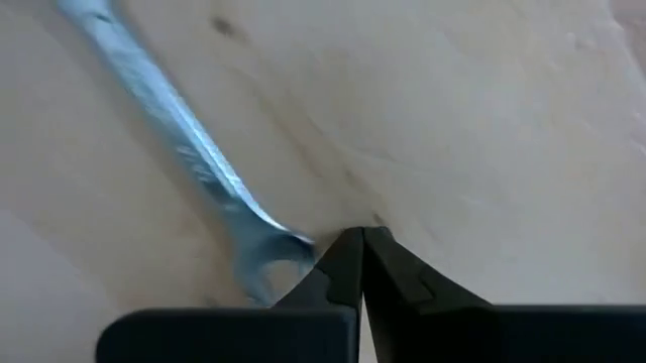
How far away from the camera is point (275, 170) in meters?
0.101

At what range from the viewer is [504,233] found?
0.111 m

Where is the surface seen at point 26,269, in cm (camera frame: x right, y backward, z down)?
(-9.9, -10.6, 2.8)

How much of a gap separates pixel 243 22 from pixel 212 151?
38 mm

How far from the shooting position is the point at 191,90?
0.309ft

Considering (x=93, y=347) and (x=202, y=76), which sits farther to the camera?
(x=93, y=347)

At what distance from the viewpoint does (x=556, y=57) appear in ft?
0.315

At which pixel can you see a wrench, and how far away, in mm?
[192,151], 98 mm

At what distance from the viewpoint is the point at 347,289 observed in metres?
0.064

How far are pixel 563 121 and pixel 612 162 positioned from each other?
23 mm

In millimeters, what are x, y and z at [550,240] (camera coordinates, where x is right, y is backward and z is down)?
(77, -112, 20)

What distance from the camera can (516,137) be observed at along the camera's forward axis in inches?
4.01

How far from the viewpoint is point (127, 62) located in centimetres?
9.1

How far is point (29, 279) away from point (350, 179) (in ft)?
0.364

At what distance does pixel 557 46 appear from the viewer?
95 mm

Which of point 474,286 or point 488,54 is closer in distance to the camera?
point 488,54

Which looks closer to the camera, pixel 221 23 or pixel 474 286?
pixel 221 23

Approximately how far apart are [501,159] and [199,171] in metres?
0.095
